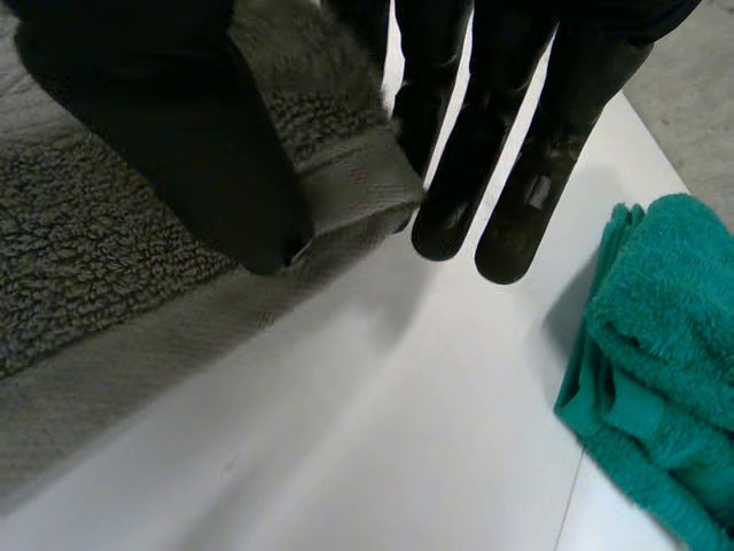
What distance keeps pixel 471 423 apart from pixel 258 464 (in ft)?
0.30

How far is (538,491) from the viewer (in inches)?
7.49

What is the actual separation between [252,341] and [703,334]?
180mm

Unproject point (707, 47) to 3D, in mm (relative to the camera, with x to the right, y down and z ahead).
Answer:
(351, -228, 457)

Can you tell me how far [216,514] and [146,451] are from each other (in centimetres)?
2.6

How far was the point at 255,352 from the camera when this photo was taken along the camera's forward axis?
0.465 ft

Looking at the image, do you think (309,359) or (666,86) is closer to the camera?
(309,359)

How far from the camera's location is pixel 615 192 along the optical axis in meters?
0.37

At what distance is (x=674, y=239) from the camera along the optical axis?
251 millimetres

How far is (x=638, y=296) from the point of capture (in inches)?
7.82

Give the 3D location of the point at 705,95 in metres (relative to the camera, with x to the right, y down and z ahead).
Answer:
(0.365, -0.187, 0.477)

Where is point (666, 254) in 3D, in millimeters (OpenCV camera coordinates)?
(158, -9, 233)

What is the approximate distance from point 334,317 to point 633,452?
0.15 meters

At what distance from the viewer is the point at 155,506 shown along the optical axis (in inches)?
4.60

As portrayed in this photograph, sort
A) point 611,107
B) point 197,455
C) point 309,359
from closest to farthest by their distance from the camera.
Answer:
point 197,455
point 309,359
point 611,107

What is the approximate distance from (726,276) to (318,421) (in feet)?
0.78

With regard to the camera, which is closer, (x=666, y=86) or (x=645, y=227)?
(x=645, y=227)

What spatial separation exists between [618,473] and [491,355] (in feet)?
0.28

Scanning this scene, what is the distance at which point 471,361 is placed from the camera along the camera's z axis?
0.19 meters

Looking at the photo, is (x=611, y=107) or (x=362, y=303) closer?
(x=362, y=303)

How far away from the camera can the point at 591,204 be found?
1.077 ft

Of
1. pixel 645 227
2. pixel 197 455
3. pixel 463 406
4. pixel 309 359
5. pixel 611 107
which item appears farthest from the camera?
pixel 611 107

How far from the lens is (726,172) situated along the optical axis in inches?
19.73
